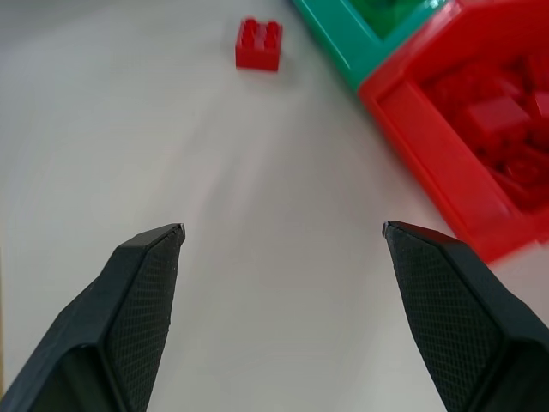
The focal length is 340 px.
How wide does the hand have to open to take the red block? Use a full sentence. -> The width across the red block works out to 1.3 inches.
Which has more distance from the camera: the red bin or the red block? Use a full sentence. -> Of the pair the red block and the red bin, the one farther out is the red block.
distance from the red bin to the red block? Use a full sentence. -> Between the red bin and the red block, the distance is 6.1 inches.
